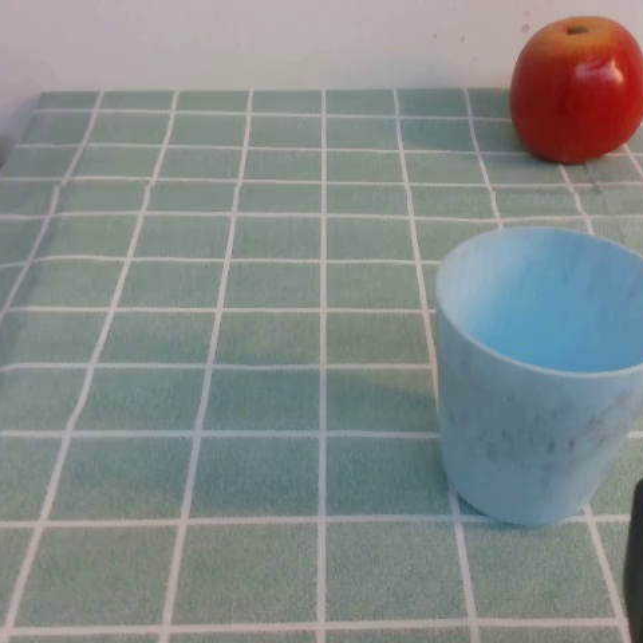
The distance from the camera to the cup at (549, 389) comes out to 24.1 cm.
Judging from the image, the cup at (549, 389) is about 10.5 cm long.
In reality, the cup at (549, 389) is 7.1 cm wide.
